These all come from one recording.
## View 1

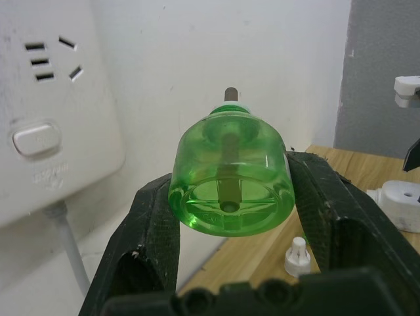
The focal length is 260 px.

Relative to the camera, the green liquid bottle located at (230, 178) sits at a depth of 7.9cm.
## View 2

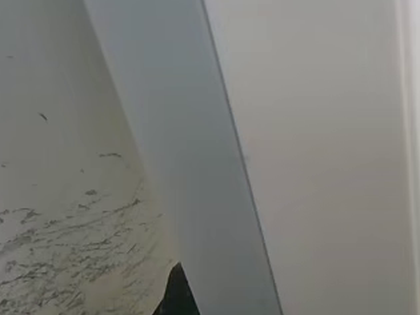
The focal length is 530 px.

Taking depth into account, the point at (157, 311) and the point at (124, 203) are 6.1cm apart.
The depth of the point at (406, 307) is 5.8cm.
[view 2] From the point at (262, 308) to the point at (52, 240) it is 6.9cm.
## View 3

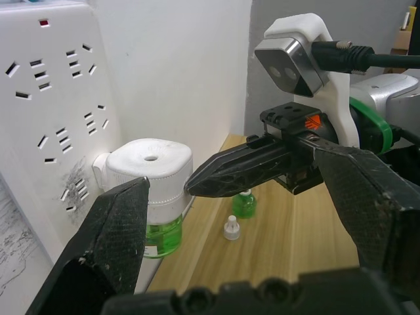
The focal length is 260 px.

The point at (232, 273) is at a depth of 35.4cm.
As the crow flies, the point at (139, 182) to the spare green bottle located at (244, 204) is 33.0cm.
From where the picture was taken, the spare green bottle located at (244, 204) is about 41.4cm away.
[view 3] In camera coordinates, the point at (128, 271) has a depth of 7.5cm.
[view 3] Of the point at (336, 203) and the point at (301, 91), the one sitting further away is the point at (301, 91).
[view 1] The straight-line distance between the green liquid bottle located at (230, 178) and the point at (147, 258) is 3.3cm.
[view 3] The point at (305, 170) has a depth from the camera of 16.7cm.
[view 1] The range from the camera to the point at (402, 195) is 33.1cm.
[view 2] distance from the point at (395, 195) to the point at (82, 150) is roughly 7.7cm
